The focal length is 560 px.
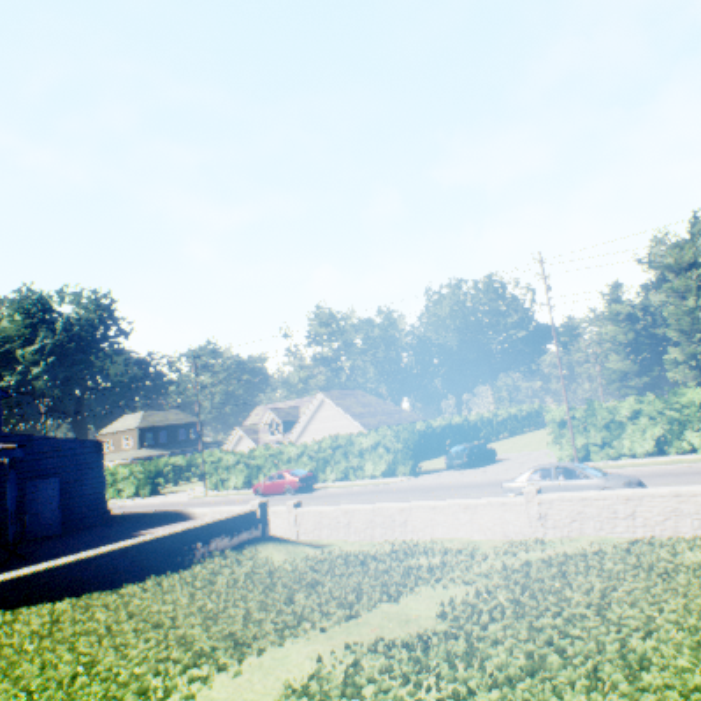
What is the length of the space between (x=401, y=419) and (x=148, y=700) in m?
52.0

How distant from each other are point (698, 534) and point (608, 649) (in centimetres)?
917

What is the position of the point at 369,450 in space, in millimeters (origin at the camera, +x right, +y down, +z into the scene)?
(1735, 7229, 40535)

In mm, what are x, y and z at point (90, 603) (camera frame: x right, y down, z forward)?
(-5477, 5513, 13293)

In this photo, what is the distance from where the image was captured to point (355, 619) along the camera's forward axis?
9.28 meters

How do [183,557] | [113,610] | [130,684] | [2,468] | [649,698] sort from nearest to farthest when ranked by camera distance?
[649,698] → [130,684] → [113,610] → [183,557] → [2,468]

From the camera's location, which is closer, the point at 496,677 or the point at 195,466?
the point at 496,677

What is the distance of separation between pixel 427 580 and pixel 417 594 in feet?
3.90

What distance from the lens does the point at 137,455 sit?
79.1m

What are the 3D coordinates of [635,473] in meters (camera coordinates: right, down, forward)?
(13.27, 5.76, 24.47)

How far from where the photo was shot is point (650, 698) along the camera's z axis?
5.17 metres

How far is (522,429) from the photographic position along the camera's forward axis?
71877mm

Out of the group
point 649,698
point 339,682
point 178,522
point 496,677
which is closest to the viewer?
point 649,698

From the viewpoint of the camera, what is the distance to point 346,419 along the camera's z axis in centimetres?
5494

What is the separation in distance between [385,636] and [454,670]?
1.82 metres

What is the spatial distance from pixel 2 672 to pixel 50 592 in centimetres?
683

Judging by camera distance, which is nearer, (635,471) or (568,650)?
(568,650)

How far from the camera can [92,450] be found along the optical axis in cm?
2653

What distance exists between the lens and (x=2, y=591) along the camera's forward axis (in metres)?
14.2

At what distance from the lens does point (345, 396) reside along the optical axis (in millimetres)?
58056

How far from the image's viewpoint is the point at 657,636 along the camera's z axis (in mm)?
6548

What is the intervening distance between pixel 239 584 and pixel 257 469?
3451 centimetres

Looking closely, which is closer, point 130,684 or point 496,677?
point 496,677
